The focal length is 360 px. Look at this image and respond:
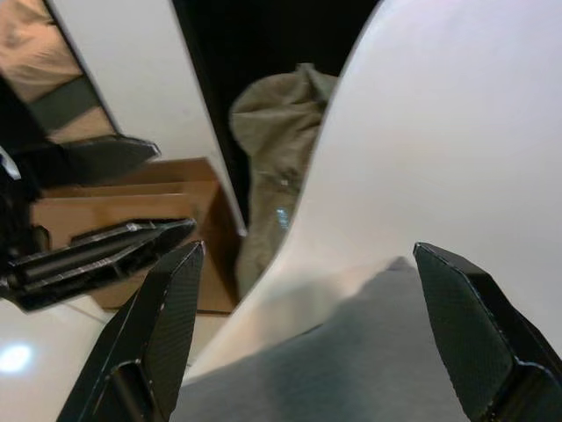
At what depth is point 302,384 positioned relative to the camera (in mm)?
329

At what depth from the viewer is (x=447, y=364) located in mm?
92

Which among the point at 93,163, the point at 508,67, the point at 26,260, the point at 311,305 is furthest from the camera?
the point at 311,305

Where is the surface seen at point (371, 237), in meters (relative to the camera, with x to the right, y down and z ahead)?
(0.114, 0.037, 0.443)

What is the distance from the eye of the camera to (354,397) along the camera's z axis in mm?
298

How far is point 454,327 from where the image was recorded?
8.8 centimetres

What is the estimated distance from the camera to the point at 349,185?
1.388 ft

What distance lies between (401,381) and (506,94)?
0.272 m

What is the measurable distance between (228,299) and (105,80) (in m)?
0.587

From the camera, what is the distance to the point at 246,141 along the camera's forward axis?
0.556 m

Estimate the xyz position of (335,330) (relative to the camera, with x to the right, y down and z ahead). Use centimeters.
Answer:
(6.1, 13.2, 38.7)

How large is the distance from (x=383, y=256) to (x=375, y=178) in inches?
4.08

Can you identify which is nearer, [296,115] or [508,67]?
[508,67]

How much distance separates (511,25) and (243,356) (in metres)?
0.419

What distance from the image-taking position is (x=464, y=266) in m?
0.089

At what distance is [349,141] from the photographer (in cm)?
40.3

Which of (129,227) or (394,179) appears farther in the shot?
(394,179)

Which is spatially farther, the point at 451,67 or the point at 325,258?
the point at 325,258

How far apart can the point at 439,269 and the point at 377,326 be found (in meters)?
0.283

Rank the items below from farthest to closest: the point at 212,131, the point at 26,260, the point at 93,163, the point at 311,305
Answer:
the point at 212,131 > the point at 311,305 > the point at 93,163 > the point at 26,260

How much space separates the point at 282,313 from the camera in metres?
0.454

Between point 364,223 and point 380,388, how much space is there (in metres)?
0.192

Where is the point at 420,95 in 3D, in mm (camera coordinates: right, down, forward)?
(142, -113, 363)
